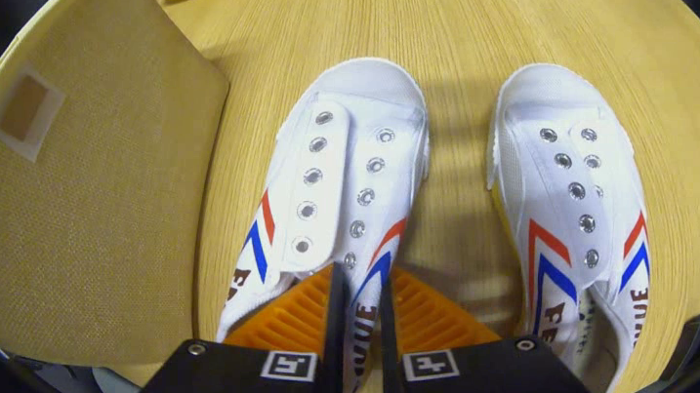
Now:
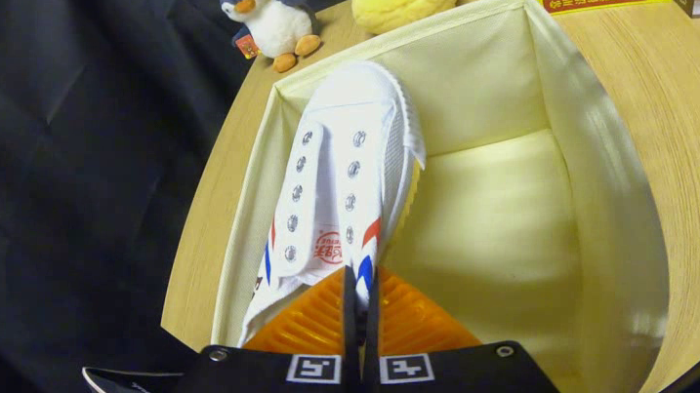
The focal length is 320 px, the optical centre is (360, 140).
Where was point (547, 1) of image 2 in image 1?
out of view
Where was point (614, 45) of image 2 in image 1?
out of view
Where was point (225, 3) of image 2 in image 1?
out of view
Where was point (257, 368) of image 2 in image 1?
on the gripper
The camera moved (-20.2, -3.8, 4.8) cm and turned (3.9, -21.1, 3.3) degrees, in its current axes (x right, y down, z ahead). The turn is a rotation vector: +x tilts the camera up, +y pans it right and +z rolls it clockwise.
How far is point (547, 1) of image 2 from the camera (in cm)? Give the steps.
In image 1: out of view, so can't triangulate
Estimated depth ≈ 32.0 cm
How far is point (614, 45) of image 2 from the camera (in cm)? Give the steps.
In image 1: out of view, so can't triangulate
Estimated depth ≈ 26.6 cm
